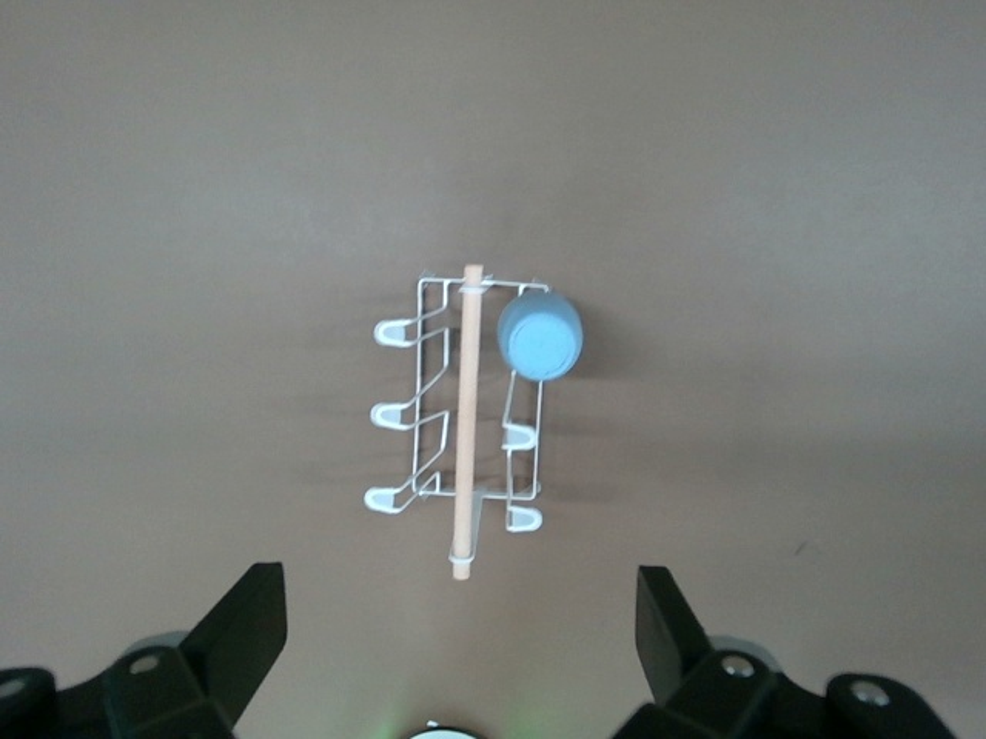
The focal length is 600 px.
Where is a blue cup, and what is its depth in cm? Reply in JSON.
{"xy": [539, 330], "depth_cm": 45.6}
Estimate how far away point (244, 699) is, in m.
0.127
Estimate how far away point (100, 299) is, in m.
0.628
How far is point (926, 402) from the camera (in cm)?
61.3
